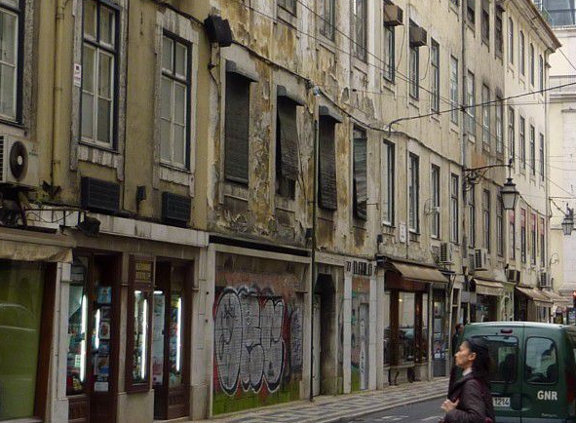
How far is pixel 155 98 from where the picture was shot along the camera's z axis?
2173cm

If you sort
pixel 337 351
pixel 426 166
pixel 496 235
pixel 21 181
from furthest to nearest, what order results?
1. pixel 496 235
2. pixel 426 166
3. pixel 337 351
4. pixel 21 181

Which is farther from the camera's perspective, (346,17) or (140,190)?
(346,17)

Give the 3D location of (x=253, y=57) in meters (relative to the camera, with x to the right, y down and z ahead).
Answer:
(-0.67, -3.02, 26.00)

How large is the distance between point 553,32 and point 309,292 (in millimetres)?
38307

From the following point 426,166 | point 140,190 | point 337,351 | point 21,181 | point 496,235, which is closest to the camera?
point 21,181

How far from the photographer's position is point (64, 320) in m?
19.0

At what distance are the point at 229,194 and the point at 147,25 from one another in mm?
4259

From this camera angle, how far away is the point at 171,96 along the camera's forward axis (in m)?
22.6

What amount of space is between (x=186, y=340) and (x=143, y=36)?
5349 mm

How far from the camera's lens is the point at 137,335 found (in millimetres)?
21348

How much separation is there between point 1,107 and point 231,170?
7695mm

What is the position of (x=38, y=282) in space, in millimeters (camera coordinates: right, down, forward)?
(-3450, 975, 18600)

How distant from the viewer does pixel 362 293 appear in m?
32.9

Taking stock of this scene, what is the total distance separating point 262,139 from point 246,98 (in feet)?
3.47

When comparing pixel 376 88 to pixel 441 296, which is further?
pixel 441 296

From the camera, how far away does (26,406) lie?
60.1ft

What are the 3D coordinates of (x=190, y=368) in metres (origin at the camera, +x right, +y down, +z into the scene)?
(-1.68, 2.72, 23.18)

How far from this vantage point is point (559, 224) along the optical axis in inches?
2658

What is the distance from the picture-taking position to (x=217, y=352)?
79.6 feet

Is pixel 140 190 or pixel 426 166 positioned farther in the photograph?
pixel 426 166

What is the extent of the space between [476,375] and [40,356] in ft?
34.1

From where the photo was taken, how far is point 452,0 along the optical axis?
143ft
